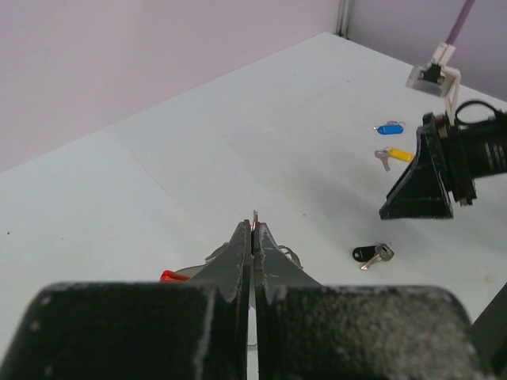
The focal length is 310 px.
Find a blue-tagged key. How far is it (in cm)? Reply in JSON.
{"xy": [393, 127], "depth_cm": 60.6}
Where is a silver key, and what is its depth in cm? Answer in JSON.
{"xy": [384, 253], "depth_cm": 43.0}
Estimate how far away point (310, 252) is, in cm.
44.2
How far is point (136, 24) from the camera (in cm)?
60.1
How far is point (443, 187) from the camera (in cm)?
31.7
